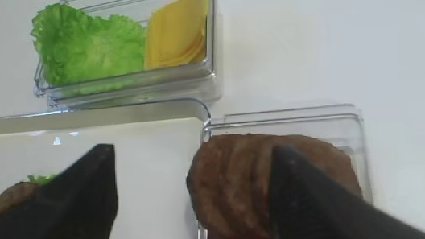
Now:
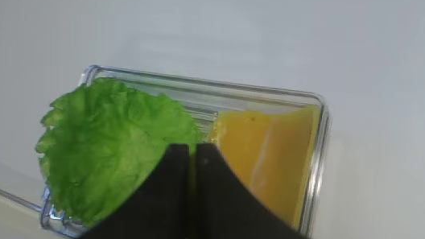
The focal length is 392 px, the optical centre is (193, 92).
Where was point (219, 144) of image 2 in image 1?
[155, 26]
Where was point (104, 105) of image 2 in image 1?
[72, 22]
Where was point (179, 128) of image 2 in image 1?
[127, 29]
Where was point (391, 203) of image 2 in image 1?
[263, 35]
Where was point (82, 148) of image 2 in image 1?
[61, 44]
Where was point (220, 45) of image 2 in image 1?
out of view
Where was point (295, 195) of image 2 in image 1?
[203, 14]
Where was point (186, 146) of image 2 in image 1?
on the gripper
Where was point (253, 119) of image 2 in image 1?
[174, 7]
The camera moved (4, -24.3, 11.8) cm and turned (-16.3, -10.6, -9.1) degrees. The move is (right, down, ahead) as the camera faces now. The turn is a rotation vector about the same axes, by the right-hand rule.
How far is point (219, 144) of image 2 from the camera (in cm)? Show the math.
Match in image 1: (155, 26)
Lens distortion: small
Without the rotation = (155, 26) rotated by (16.3, 10.6, 9.1) degrees = (249, -98)
Disparity in y = -98 − 144 = -242 px
Pixels from centre = -98 − 92 = -190 px
Depth = (focal length × move down − pixels from centre × move ahead) ÷ disparity = (392 × (-24.3) − (-190) × 11.8) ÷ (-242) = (-9525.6 − (-2242)) ÷ (-242) = -7283.6 ÷ (-242) = 30.1 cm
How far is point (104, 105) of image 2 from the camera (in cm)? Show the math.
Match in image 1: (72, 22)
Lens distortion: small
Without the rotation = (72, 22) rotated by (16.3, 10.6, 9.1) degrees = (162, -112)
Disparity in y = -112 − 105 = -217 px
Pixels from centre = -112 − 92 = -204 px
Depth = (focal length × move down − pixels from centre × move ahead) ÷ disparity = (392 × (-24.3) − (-204) × 11.8) ÷ (-217) = (-9525.6 − (-2407.2)) ÷ (-217) = -7118.4 ÷ (-217) = 32.8 cm
